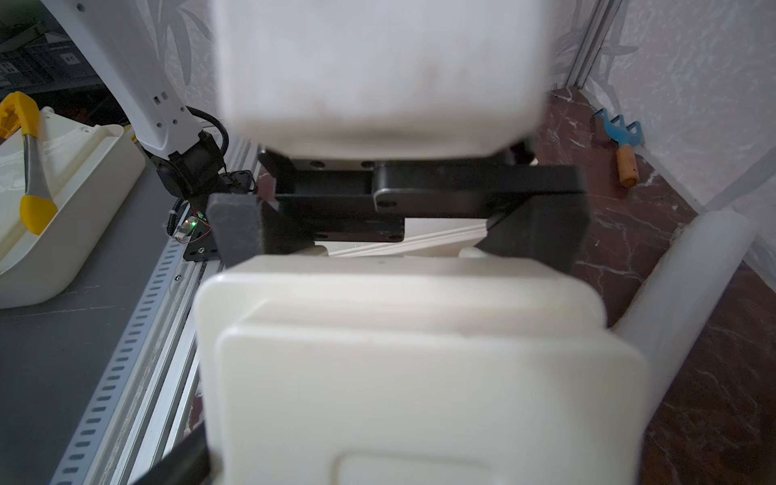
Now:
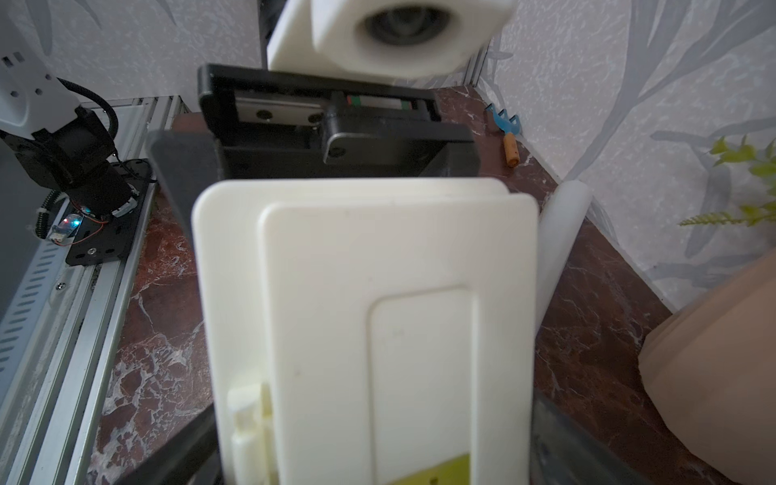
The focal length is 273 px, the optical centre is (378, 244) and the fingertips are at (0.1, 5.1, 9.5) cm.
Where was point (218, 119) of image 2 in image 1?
[276, 169]
